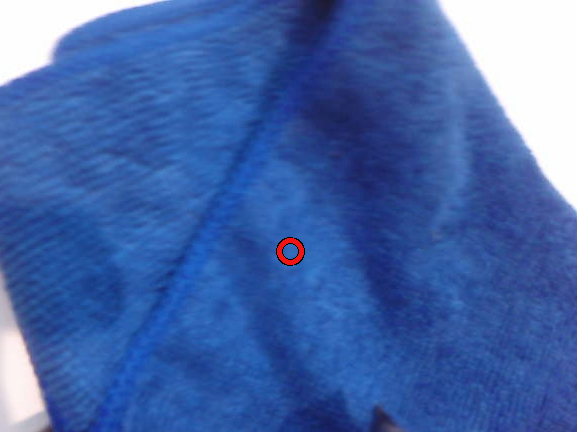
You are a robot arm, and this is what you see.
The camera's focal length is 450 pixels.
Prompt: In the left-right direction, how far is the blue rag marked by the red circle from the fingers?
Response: 0.6 inches right.

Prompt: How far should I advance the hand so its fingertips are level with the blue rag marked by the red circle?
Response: 1.4 inches.

